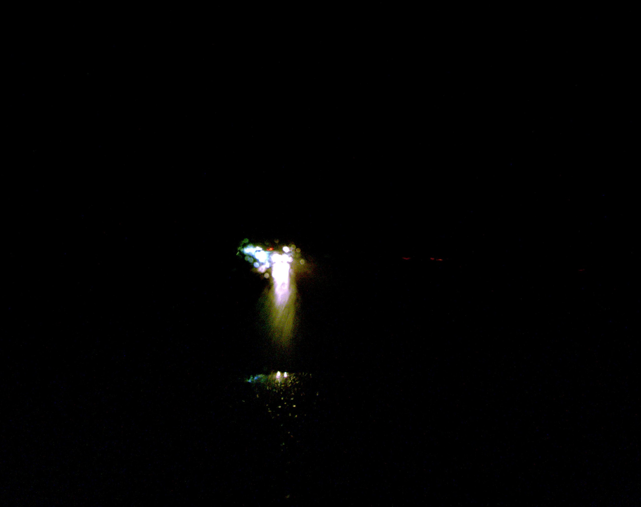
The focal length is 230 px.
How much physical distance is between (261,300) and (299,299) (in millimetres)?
1492

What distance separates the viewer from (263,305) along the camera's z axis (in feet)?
25.1

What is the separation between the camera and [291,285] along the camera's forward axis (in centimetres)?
1205

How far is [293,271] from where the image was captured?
19.5 m

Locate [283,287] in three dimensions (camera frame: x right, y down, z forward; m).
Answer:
(-1.92, 1.58, 11.34)

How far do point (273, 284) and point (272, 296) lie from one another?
145 inches

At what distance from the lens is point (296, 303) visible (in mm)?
7763

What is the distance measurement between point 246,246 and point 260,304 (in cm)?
2571

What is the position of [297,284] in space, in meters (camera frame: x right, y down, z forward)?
(-1.30, 1.55, 12.20)

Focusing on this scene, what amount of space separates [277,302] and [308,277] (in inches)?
287

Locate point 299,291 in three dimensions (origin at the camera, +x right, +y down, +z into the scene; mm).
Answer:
(-1023, 1573, 10174)

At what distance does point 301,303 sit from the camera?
7593 mm

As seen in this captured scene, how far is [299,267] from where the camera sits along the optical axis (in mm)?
23374

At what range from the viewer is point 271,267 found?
82.4ft

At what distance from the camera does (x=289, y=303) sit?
302 inches

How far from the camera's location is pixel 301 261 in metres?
35.1
